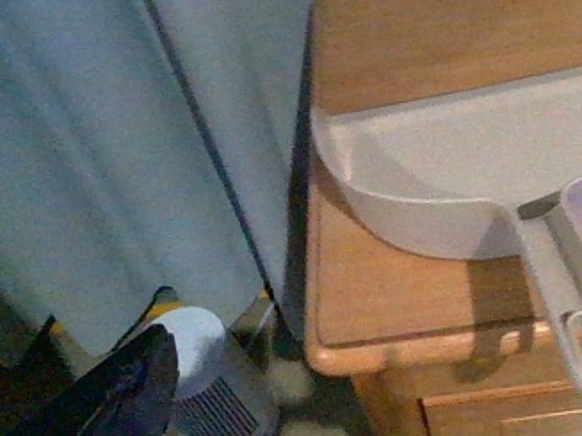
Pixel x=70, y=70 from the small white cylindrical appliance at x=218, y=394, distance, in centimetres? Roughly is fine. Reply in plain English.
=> The small white cylindrical appliance at x=218, y=394 lies at a distance from pixel x=70, y=70 of about 37 cm.
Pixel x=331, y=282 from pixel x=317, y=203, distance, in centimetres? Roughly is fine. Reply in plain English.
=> Pixel x=317, y=203 lies at a distance from pixel x=331, y=282 of about 7 cm.
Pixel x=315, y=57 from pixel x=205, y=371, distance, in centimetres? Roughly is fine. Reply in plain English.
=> Pixel x=205, y=371 lies at a distance from pixel x=315, y=57 of about 38 cm.
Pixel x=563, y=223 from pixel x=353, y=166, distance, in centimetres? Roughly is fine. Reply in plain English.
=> Pixel x=353, y=166 lies at a distance from pixel x=563, y=223 of about 17 cm.
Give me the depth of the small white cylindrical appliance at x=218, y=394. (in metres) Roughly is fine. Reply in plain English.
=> From where the picture was taken, the small white cylindrical appliance at x=218, y=394 is about 0.79 m away.
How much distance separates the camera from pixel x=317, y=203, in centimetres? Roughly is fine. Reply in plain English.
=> The camera is separated from pixel x=317, y=203 by 47 cm.
